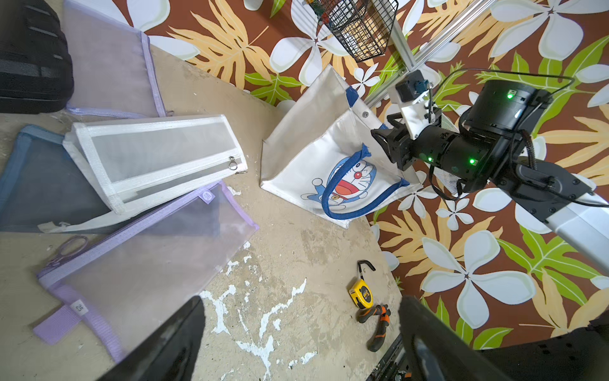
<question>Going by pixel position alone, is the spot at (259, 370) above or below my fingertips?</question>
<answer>In the picture, the spot at (259, 370) is below the fingertips.</answer>
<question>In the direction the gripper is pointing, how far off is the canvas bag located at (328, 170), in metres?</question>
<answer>0.352 m more.</answer>
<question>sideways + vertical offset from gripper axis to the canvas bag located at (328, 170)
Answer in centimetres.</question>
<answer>Move 5.4 cm right and 8.1 cm down.</answer>
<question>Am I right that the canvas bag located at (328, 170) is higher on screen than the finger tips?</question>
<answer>Yes.</answer>
